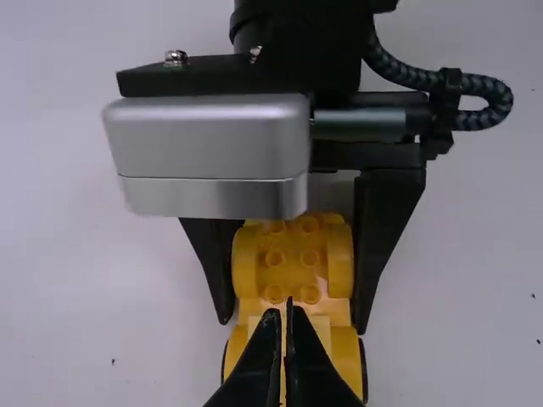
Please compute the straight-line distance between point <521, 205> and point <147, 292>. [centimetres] 20.9 cm
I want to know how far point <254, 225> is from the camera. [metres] 0.168 m
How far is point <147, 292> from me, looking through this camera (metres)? 0.183 m
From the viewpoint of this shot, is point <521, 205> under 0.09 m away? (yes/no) no
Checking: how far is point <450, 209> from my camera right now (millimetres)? 180 mm
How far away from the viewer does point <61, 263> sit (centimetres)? 19.7 cm
